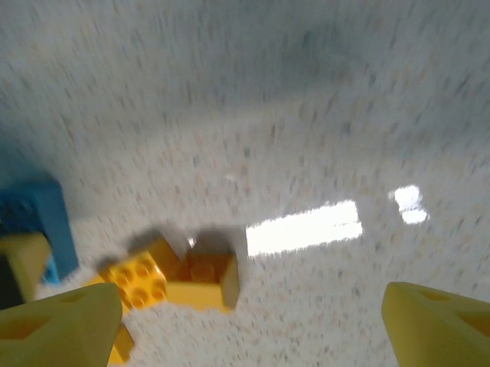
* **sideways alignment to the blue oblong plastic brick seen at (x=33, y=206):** 0.125 meters left
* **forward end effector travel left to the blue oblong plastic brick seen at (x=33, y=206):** 0.080 meters
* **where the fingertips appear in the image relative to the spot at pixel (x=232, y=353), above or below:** above
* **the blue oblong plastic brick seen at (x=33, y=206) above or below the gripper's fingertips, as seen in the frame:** above
